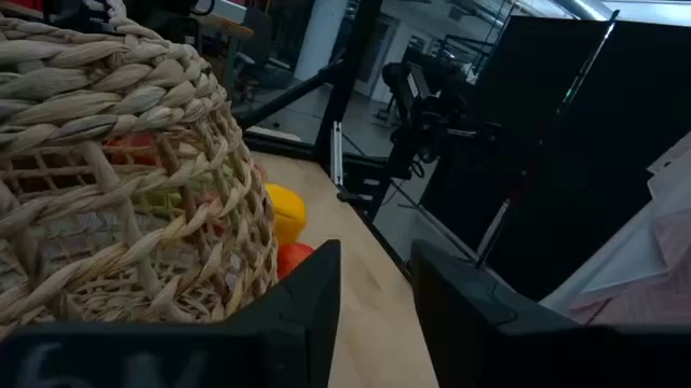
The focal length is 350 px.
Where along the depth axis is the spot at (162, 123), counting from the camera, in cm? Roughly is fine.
roughly 14 centimeters
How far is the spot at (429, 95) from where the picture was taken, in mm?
roughly 897 millimeters
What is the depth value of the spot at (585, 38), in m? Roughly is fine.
roughly 2.40 meters
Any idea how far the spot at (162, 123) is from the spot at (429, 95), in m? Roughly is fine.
roughly 0.84 meters
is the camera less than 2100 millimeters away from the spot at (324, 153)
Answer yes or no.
yes
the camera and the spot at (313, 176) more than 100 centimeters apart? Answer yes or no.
no
